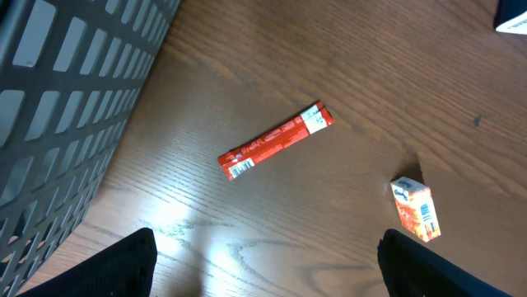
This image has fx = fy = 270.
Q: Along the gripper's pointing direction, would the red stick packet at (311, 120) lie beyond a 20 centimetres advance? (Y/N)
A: Y
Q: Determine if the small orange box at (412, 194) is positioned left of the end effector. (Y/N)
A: N
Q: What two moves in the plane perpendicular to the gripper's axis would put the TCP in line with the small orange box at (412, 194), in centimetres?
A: The sideways and vertical offset from the gripper's axis to the small orange box at (412, 194) is 18.9 centimetres to the right and 13.0 centimetres down.
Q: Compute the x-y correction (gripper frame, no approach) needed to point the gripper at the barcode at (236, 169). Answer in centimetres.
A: To center the barcode at (236, 169) on the tool axis, the gripper moves 3.7 centimetres to the left and 10.8 centimetres down.
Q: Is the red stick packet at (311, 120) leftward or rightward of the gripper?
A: Right, that's it.
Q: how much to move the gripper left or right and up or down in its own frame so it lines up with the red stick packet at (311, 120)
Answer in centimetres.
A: It's 6.1 centimetres to the right and 4.9 centimetres down.
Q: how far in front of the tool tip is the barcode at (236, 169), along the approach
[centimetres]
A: About 23.4 centimetres along the axis.
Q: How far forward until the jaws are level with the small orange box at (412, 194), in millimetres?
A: Looks like 209 millimetres.
